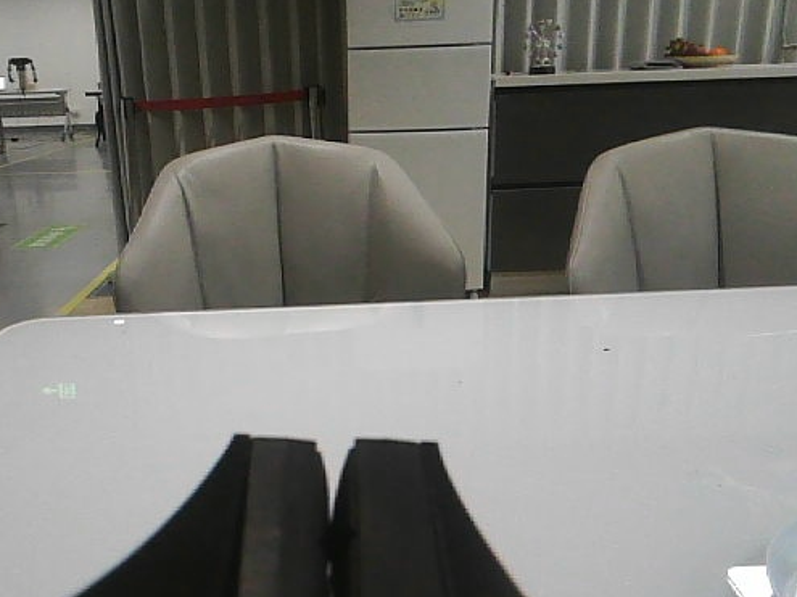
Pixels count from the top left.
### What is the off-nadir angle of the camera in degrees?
74 deg.

